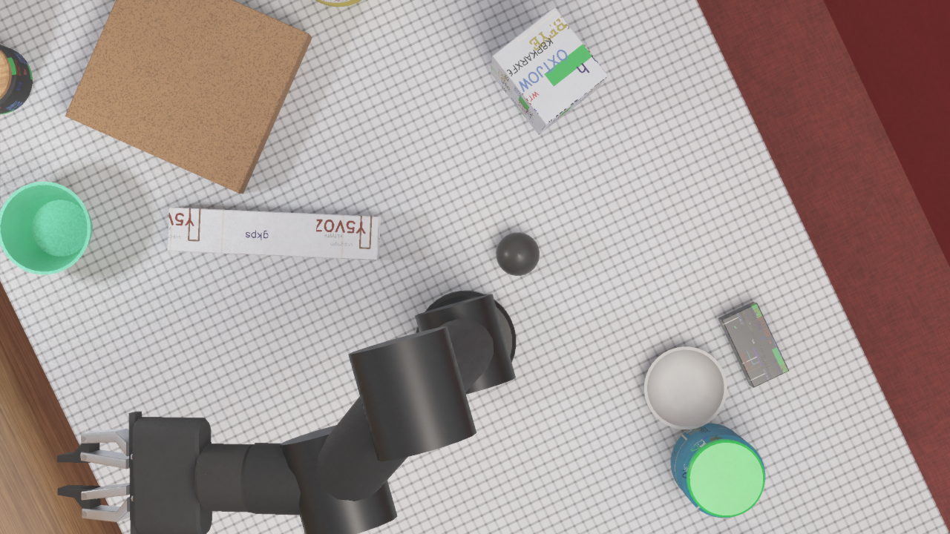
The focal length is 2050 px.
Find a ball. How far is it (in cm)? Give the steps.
Location: (517, 254)
Endpoints: (496, 254), (539, 254)
Size in the image = 539 - 496 = 43 px
True size ≈ 4.2 cm
Depth = focal length · true size / size in the image = 2050 · 4.2 / 43 = 200.2 cm
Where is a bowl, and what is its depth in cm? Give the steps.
Location: (685, 388)
Endpoints: (644, 387), (726, 387)
Size in the image = 726 - 644 = 82 px
True size ≈ 8.0 cm
Depth = focal length · true size / size in the image = 2050 · 8.0 / 82 = 200.0 cm
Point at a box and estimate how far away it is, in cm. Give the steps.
Location: (274, 233)
Endpoints: (168, 229), (379, 238)
Size in the image = √((379 - 168)² + (238 - 229)²) = 211 px
True size ≈ 20.4 cm
Depth = focal length · true size / size in the image = 2050 · 20.4 / 211 = 198.2 cm
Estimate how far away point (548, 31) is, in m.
1.807
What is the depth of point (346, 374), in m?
2.021
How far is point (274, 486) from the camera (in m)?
1.622
